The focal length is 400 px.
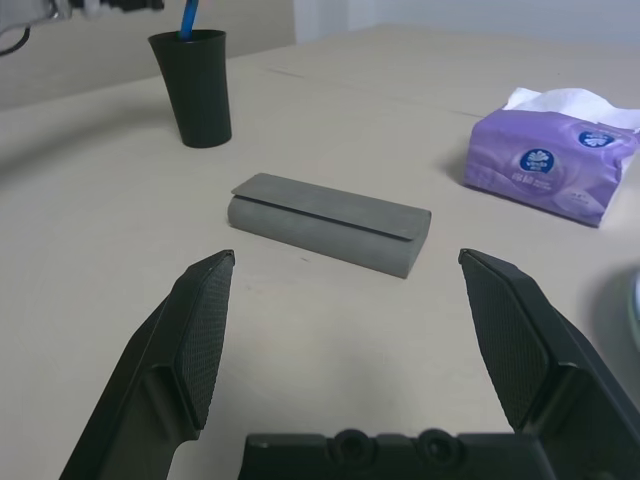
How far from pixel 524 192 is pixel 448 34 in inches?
32.65

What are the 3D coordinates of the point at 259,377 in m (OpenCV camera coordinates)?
(-0.032, 0.080, 0.229)

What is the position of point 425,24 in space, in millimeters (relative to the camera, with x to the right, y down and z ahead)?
(313, -614, 1120)

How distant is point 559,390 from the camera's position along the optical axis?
79 mm

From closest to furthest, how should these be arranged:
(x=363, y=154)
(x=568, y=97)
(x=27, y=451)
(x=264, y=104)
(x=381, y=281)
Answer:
1. (x=27, y=451)
2. (x=381, y=281)
3. (x=568, y=97)
4. (x=363, y=154)
5. (x=264, y=104)

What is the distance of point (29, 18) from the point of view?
1.096 feet

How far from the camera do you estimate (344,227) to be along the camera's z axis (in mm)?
309

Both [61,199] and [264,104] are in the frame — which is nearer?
[61,199]

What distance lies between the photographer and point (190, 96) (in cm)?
44.5

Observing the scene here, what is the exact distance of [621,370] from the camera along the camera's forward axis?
229 millimetres

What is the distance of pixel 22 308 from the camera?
0.271 m

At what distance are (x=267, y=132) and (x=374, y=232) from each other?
10.82 inches

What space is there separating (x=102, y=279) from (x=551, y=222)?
0.373m

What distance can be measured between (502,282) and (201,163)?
39.7 cm

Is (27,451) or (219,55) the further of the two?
(219,55)

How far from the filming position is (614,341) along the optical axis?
246 millimetres

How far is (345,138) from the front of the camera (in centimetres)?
49.2

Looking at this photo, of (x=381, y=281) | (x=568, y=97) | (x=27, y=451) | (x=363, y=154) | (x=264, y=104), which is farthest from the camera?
(x=264, y=104)

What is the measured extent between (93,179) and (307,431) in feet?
1.167

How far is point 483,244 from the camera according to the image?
0.323 metres

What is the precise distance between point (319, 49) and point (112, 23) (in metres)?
0.466

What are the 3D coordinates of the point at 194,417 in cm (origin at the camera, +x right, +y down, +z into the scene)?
(-2.7, 4.0, 8.8)
